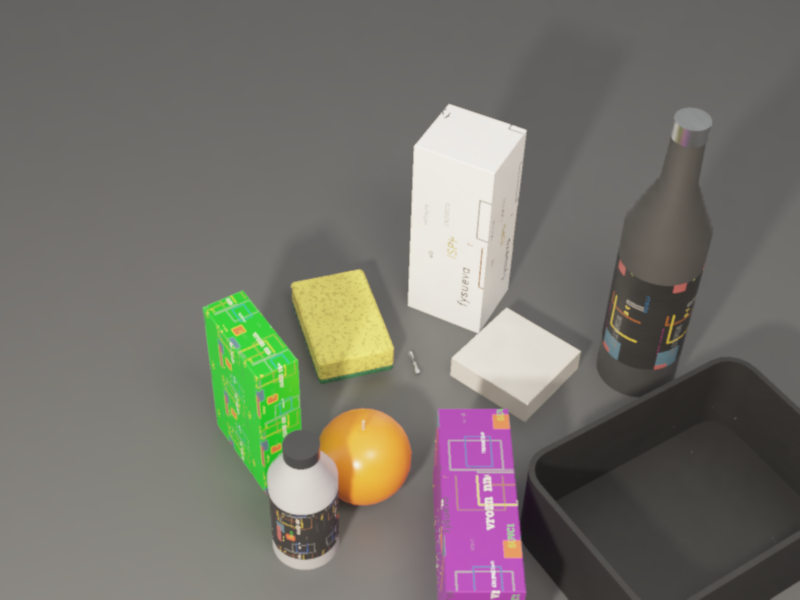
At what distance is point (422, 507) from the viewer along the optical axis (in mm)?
1137

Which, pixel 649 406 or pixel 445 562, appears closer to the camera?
pixel 445 562

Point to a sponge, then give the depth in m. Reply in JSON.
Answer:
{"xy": [342, 326], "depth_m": 1.243}

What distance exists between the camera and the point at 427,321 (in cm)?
129.2

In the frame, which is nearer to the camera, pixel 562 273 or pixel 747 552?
pixel 747 552

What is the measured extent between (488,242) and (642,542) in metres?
0.301

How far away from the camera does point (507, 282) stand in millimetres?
1313

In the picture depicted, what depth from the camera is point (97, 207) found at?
139.7 centimetres

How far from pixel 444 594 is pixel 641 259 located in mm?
335

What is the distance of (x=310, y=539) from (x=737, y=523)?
372mm

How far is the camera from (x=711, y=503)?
1.143m

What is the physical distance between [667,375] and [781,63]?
1.898ft

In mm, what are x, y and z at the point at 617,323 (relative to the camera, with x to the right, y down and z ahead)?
(197, 21, 1181)

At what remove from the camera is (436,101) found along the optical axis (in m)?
1.540

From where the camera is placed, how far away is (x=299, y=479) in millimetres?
1017

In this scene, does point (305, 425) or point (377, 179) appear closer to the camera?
point (305, 425)

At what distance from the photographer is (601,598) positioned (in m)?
1.022

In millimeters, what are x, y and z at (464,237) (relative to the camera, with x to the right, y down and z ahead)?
(60, -58, 1203)
